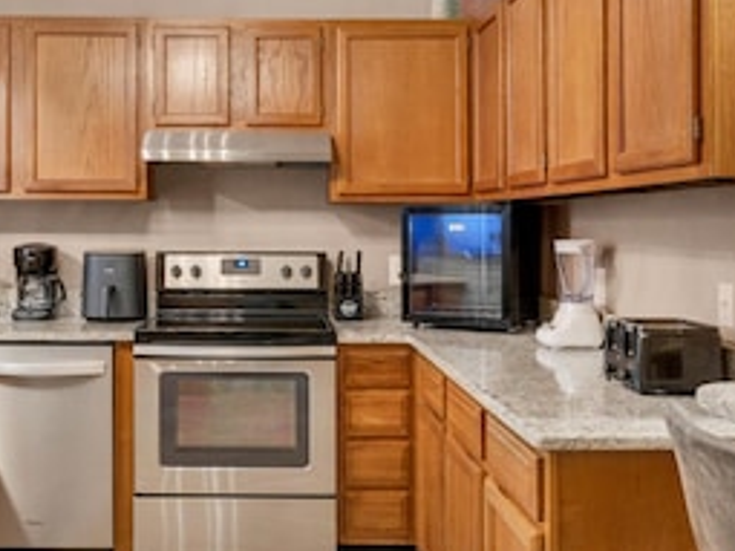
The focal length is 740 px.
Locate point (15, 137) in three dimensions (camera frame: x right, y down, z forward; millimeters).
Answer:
(-1555, -609, 3027)

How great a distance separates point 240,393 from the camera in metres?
2.81

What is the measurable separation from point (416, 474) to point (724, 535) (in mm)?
1834

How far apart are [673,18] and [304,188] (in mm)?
2061

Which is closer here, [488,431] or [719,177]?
[719,177]

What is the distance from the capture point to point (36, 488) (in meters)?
2.75

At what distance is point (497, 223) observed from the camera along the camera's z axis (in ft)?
9.87

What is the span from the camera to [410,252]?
3249 mm

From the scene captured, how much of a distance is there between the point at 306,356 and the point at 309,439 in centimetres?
32

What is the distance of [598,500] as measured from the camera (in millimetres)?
1609

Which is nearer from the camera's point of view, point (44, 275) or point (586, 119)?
point (586, 119)

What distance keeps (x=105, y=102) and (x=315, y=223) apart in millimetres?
1121

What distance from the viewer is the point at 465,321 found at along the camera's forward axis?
306cm

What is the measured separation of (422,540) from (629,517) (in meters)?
1.39

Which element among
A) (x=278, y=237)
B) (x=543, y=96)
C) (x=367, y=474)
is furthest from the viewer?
(x=278, y=237)

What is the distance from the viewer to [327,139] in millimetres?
3141

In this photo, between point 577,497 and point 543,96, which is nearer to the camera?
point 577,497

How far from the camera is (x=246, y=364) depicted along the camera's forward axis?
2796 millimetres

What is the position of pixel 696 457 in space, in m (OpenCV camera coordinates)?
(0.47, 0.26, 1.18)

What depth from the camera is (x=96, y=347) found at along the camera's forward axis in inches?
109

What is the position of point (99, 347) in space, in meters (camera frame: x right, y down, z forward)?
(-1.06, 0.28, 2.78)

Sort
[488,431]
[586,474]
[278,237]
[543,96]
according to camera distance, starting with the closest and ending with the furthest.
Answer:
[586,474]
[488,431]
[543,96]
[278,237]

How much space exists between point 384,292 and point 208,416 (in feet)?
3.69
